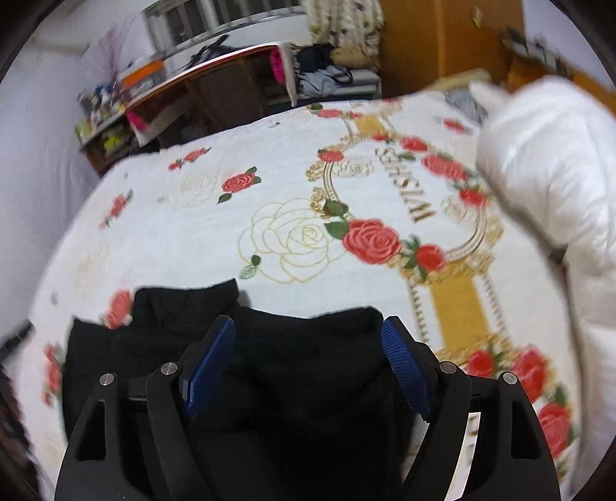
how far away is the spot at pixel [472, 216] from the camera in this shot
(Unit: centimetres) Use a full sentence.
The distance between the lens and the spot at pixel [472, 216] is 37.5 centimetres.
Which is further into the scene, the spot at pixel [332, 245] or the spot at pixel [297, 387]? Use a full sentence.
Ranking the spot at pixel [332, 245] and the spot at pixel [297, 387] by depth, the farther comes out as the spot at pixel [332, 245].
How far back from the lens is the spot at pixel [354, 324] in centimetres? Use a full sentence.
The distance between the lens and the spot at pixel [354, 324] is 27.3 centimetres.
Need depth of the spot at pixel [314, 434] from the camera. (Unit: centimetres) Use a full sentence.
The spot at pixel [314, 434] appears at a camera distance of 19.5 centimetres.
